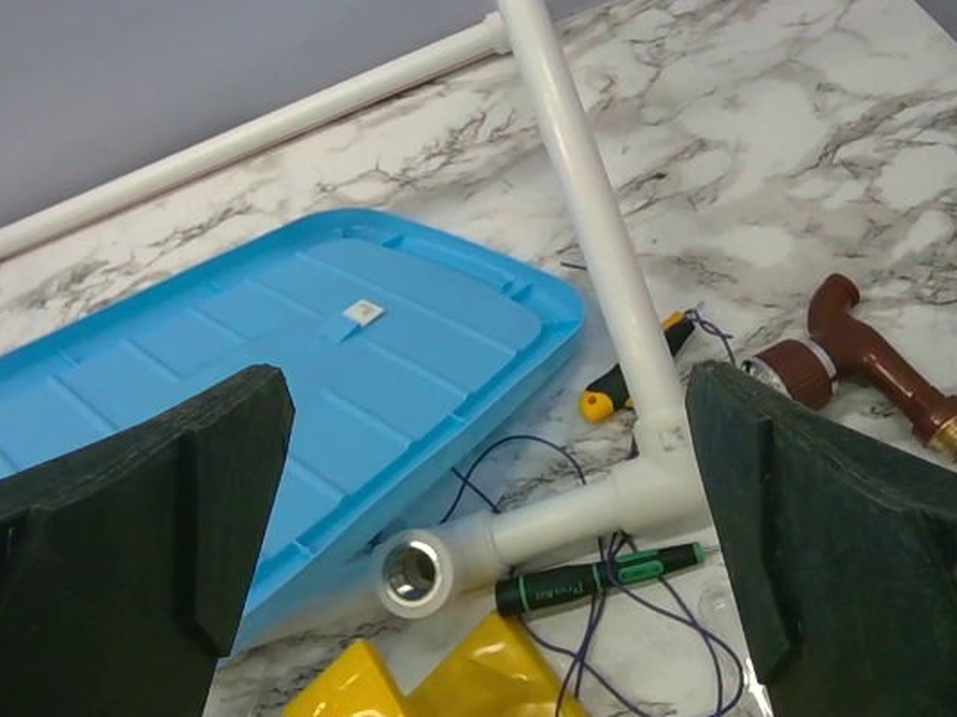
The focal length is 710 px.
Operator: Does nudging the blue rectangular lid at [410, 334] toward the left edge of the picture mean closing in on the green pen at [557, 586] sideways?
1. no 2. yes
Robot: 1
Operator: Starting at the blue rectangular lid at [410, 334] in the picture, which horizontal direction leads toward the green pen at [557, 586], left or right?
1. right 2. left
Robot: 1
